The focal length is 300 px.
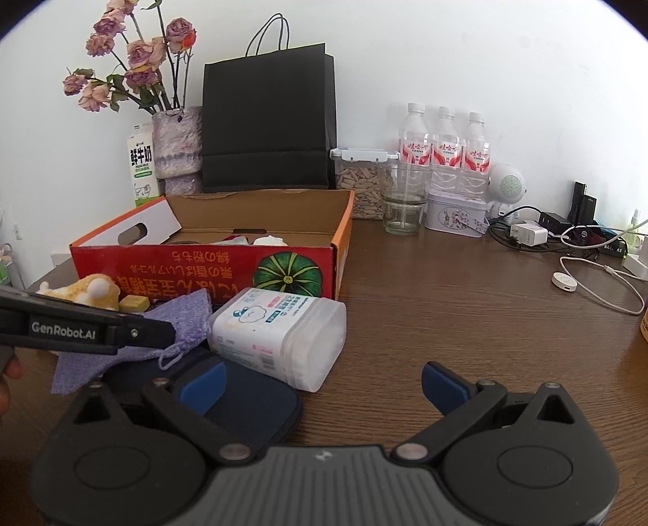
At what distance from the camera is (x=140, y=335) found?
134 millimetres

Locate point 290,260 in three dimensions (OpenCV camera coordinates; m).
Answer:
(-0.027, -0.024, 0.235)

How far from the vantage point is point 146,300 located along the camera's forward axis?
0.277 meters

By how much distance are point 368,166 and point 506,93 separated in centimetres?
36.4

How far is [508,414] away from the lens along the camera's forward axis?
74 millimetres

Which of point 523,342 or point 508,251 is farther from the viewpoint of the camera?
point 508,251

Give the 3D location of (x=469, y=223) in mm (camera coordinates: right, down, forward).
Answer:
(245, -116, 461)

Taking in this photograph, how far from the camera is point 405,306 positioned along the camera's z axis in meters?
0.286

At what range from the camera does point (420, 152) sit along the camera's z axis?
0.497 metres

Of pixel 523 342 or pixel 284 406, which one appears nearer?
pixel 284 406

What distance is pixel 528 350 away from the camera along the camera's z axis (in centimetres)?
22.1

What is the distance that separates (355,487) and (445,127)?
0.604 m

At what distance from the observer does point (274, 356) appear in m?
0.178

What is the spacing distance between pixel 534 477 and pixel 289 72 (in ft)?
1.878

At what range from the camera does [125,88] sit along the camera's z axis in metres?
0.469

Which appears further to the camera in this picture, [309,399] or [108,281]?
[108,281]

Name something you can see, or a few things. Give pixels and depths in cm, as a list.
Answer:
- vase [178,146]: 50.6 cm
- dark blue case [251,409]: 14.9 cm

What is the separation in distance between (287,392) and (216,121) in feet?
1.747
